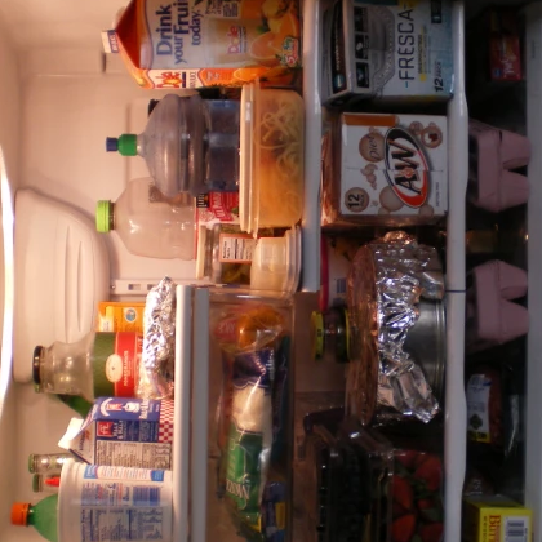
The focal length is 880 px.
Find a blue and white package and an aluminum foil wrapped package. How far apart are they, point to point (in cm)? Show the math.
Blue and white package: at (114, 510), depth ≈ 105.6 cm
Aluminum foil wrapped package: at (390, 327), depth ≈ 110.6 cm
Offset in the image plane ≈ 39.9 cm
Depth offset = 110.6 - 105.6 = 5.0 cm
Total distance = sqrt(offset in the image plane^2 + depth offset^2) = sqrt(39.9^2 + 5.0^2) = 40.2 cm
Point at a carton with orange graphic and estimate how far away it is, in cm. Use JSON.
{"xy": [210, 38], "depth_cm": 110.6}
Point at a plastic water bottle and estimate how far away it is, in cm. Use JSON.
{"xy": [189, 145], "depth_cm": 116.9}
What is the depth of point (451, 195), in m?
1.12
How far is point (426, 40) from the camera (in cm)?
110.4
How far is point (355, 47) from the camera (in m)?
1.08
